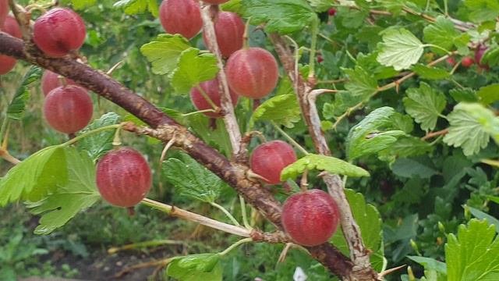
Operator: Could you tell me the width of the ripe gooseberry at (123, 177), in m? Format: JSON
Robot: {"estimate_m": 0.019}
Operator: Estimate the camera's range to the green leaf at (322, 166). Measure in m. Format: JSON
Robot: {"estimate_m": 0.343}
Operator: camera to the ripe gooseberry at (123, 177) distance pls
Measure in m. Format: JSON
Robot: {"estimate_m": 0.369}
